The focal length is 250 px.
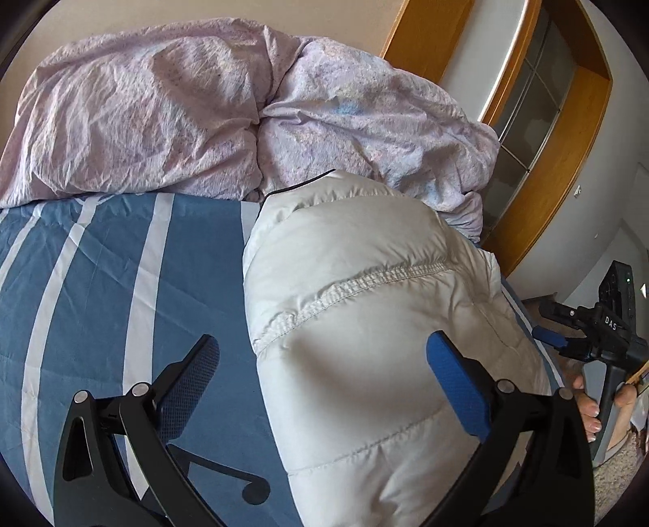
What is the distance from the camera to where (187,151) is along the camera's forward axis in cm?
28.4

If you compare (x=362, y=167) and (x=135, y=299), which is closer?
(x=135, y=299)

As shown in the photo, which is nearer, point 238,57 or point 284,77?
point 238,57

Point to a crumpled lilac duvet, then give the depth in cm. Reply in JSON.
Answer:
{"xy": [243, 113], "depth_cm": 33.5}

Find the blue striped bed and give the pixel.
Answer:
(102, 283)

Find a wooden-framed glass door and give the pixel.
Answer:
(540, 121)

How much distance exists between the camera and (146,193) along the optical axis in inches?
11.61

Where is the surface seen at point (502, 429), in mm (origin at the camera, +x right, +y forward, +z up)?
(49, 43, -45)

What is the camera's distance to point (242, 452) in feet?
0.469

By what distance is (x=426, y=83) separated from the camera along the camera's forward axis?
1.180 ft

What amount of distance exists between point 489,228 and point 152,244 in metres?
1.765

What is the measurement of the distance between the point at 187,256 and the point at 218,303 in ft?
0.253

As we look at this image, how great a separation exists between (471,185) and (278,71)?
496mm

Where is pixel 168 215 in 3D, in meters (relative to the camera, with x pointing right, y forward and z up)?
(-0.216, 0.296, 0.068)

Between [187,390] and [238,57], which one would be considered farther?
[238,57]

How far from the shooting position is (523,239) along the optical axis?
1.181 metres

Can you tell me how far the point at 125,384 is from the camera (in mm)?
140

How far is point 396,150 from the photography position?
1.307 feet

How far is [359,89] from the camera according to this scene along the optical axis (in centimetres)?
33.7

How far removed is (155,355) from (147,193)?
0.252 m
